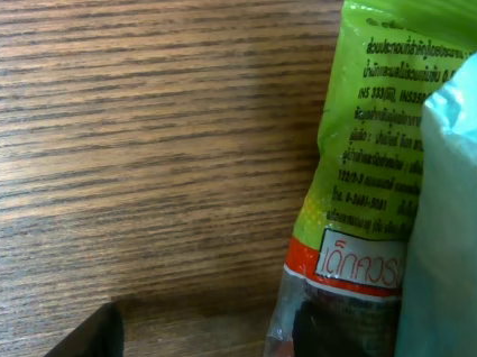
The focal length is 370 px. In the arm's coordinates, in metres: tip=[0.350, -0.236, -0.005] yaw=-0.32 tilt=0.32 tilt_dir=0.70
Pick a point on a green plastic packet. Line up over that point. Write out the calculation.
Green plastic packet: at (413, 31)
Going straight down, the gripper lands at: (202, 309)
Offset right in the picture ≈ 0.045 m
Offset up in the picture ≈ 0.073 m
Picture right, in the arm's axes = (cos(yaw), sin(yaw)) = (cos(-0.32), sin(-0.32)) = (0.949, -0.315)
Picture up, in the arm's axes = (-sin(yaw), cos(yaw)) = (0.315, 0.949)
Move = offset right · picture right + offset up · picture up = 0.045 · (0.949, -0.315) + 0.073 · (0.315, 0.949) = (0.066, 0.055) m
Goal = tip + move = (0.350, -0.236) + (0.066, 0.055) = (0.416, -0.181) m
Distance to move = √(0.066² + 0.055²) = 0.086 m
Lined up to begin with (within 0.02 m)? 0.086 ≥ 0.02, so no
